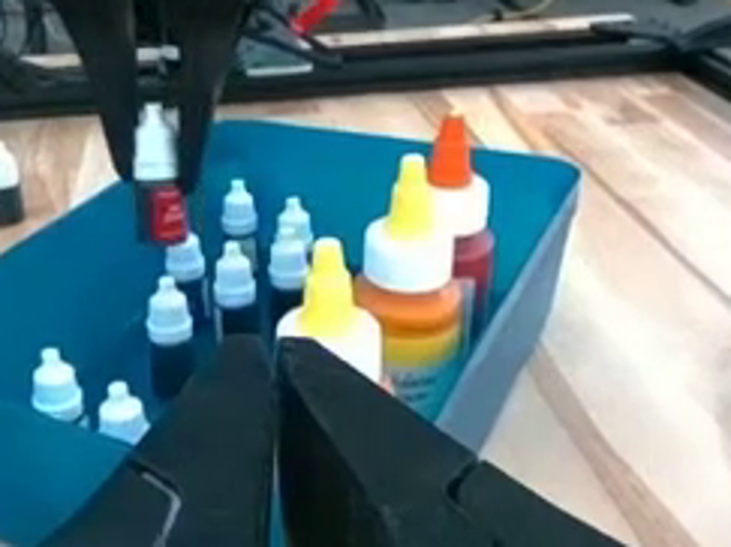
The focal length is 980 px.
Q1. Distance of the small dark-red food coloring bottle at (157, 178) from the lens? Roughly is fine.
A1. The camera is 0.32 m from the small dark-red food coloring bottle at (157, 178).

Q2. how far away is point (25, 521) from the camera in this shot
Roughly is fine.
A2. That's 0.30 m.

Q3. So how much further back is point (696, 314) than point (479, 512), then? Roughly is fine.
A3. 0.39 m behind.

Q4. dist the small dark-red food coloring bottle at (157, 178) to point (479, 512)? Roughly is fine.
A4. My estimate is 0.26 m.

Q5. Which is farther out, point (154, 356) or point (666, 88)?
A5. point (666, 88)

Q6. Say the depth of point (154, 166). Roughly is fine.
A6. Roughly 0.32 m.

Q7. What's the depth to point (148, 500)? Roughly is fine.
A7. Roughly 0.07 m from the viewpoint.

Q8. Tell me how far it is between point (148, 500) and point (696, 314). Roughly is fine.
A8. Somewhere around 0.43 m.

